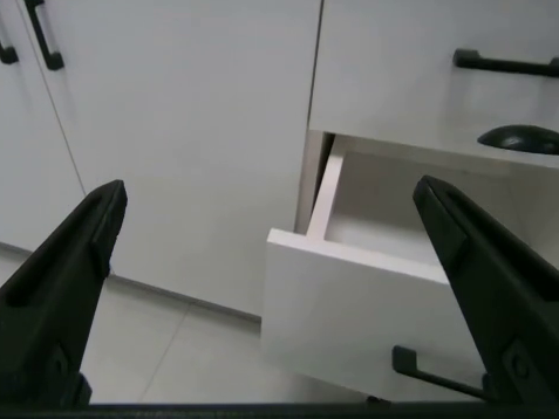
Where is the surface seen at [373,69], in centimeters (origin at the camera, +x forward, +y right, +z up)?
(41.7, 9.7, 14.8)

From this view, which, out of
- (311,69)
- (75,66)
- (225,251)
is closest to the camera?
(311,69)

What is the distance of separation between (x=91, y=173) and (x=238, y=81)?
12.22 inches

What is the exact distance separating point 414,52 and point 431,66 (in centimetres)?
2.3

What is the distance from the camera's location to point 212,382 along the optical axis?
2.349ft

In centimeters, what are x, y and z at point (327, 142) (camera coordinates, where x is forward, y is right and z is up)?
(51.4, 6.1, 8.9)

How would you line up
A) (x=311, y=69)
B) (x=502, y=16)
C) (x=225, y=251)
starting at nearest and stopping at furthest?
(x=502, y=16), (x=311, y=69), (x=225, y=251)

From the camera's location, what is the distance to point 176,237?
0.646 m

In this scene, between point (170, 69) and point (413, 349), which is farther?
point (170, 69)

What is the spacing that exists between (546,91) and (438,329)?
0.254 metres

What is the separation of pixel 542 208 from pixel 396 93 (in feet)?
1.026

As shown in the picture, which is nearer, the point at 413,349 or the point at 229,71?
the point at 413,349

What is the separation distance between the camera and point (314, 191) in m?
0.532

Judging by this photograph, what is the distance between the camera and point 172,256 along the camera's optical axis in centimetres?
67.8

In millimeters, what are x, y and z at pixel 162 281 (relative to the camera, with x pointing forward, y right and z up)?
(731, -230, -141)

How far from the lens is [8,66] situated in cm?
51.2

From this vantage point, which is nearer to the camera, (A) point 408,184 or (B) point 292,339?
(B) point 292,339

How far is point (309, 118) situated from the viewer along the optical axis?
465 millimetres

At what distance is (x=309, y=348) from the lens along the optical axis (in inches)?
16.85

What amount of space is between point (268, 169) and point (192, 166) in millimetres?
114

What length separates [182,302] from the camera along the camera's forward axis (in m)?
0.831

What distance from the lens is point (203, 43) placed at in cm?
43.5

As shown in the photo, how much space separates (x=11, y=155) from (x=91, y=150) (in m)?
0.178
